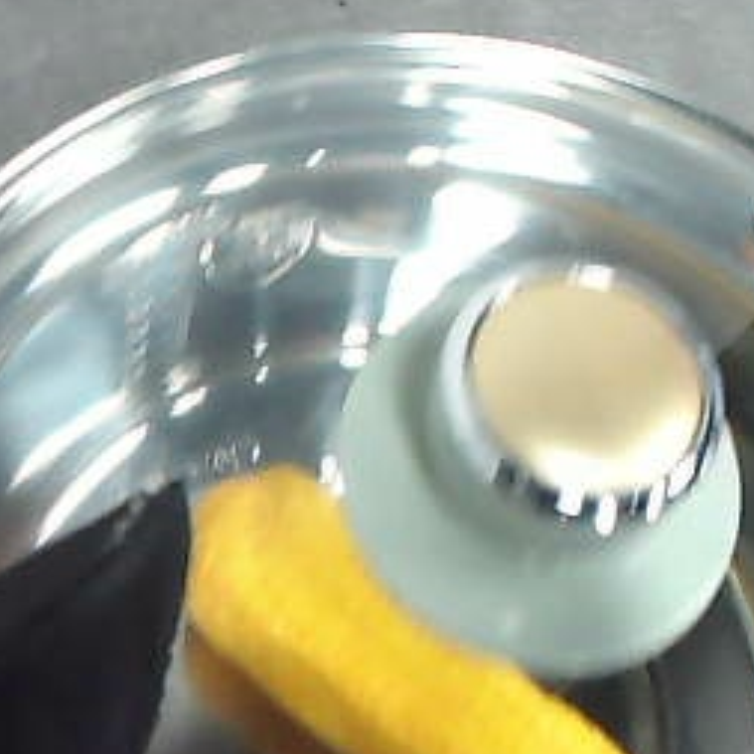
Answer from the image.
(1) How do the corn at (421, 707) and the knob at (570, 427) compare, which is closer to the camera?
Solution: The knob
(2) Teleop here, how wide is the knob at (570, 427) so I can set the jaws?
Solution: 1.8 inches
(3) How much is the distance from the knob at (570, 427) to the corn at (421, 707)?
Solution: 4.2 inches
